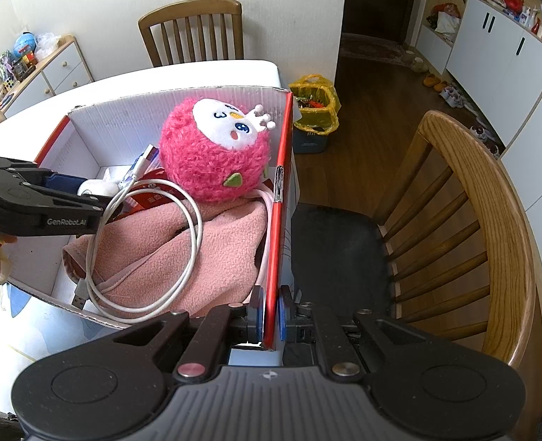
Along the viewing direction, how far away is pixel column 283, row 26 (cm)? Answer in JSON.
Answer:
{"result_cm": 92.5}
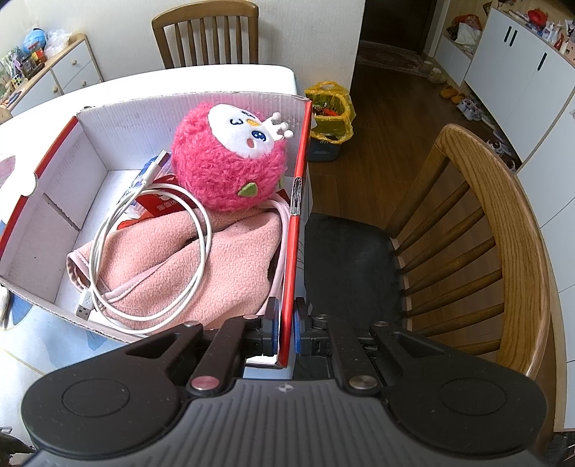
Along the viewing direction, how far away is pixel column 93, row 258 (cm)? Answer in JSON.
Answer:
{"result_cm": 17.3}
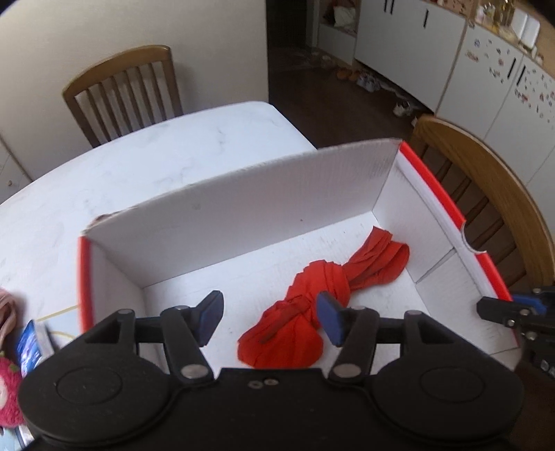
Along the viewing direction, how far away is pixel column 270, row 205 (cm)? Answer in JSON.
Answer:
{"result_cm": 21.2}
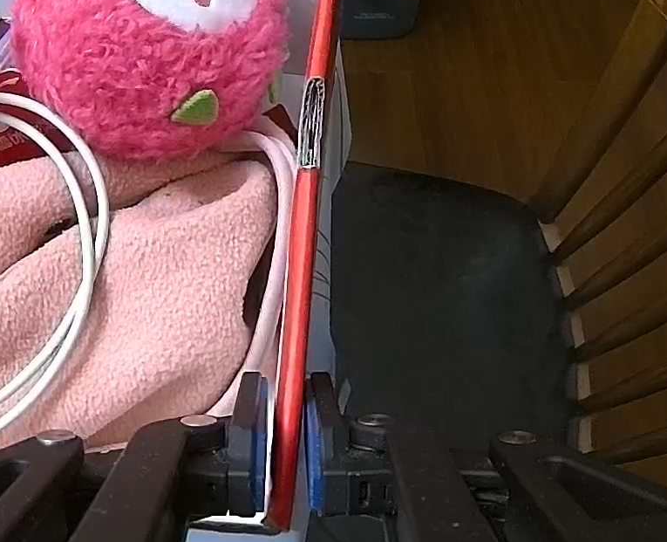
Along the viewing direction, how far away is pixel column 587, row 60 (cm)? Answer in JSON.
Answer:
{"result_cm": 128.1}
